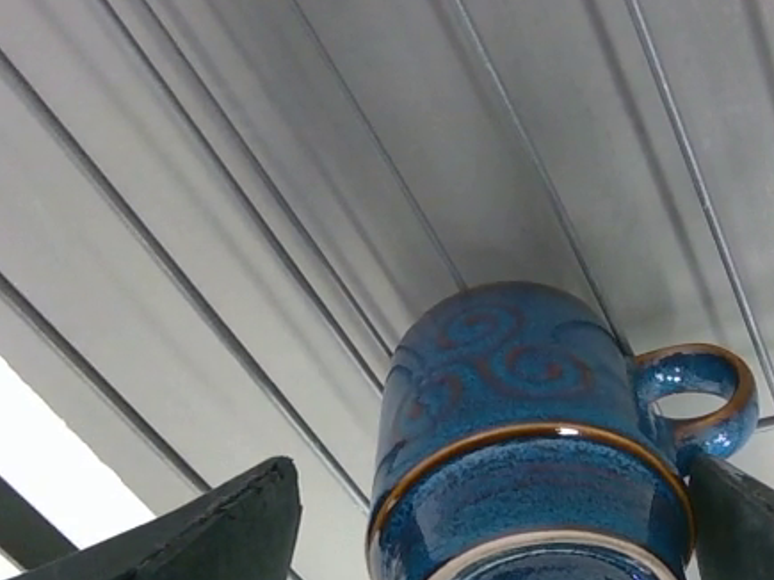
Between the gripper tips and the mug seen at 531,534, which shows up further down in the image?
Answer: the mug seen at 531,534
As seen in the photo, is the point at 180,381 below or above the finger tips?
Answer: above
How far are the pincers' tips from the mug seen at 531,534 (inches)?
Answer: 1.5
